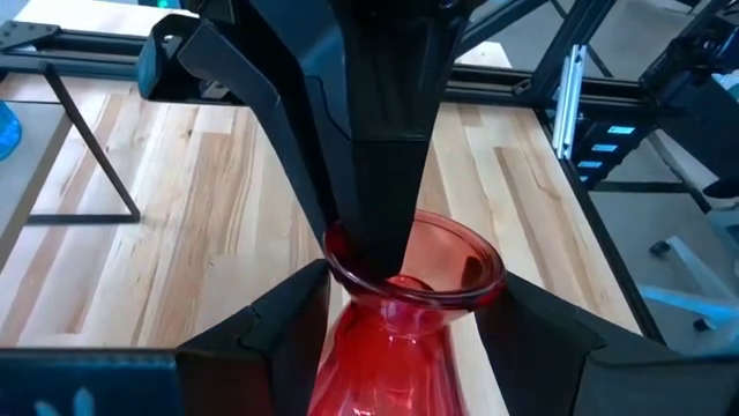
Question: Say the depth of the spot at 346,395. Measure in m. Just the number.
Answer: 0.09

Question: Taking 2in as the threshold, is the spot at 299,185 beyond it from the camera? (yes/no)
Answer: Yes.

